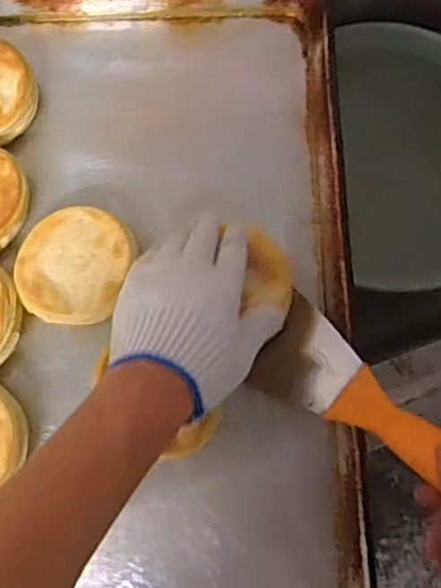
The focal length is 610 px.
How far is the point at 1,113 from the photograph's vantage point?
55.0 centimetres

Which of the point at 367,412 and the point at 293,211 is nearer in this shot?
the point at 367,412

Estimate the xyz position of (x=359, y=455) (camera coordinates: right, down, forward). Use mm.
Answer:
(106, 123, 513)

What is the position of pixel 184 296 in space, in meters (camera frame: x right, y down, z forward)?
(-0.027, 0.001, 0.442)

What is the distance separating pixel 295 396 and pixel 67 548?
26.7 cm

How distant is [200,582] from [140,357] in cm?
23.2

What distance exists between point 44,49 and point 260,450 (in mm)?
447

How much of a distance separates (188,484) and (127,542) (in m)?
0.07

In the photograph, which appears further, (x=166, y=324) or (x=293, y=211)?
(x=293, y=211)

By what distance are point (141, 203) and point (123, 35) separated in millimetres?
190

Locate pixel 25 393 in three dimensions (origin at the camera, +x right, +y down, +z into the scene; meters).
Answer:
(-0.175, 0.088, 0.549)

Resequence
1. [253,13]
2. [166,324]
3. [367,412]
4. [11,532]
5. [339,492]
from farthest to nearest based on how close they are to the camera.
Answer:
[253,13], [339,492], [367,412], [166,324], [11,532]

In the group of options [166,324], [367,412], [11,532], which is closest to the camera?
[11,532]

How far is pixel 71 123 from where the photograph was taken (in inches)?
23.07

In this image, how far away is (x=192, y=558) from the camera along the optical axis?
0.54 m

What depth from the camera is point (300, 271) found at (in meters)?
0.58

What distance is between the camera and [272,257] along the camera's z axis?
1.732 ft

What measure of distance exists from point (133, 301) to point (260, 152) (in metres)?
0.22

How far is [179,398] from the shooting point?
400mm

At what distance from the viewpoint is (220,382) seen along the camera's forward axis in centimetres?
44.1

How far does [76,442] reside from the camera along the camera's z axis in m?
0.36

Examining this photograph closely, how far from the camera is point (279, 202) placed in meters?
0.58

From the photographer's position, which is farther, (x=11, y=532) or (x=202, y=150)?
(x=202, y=150)
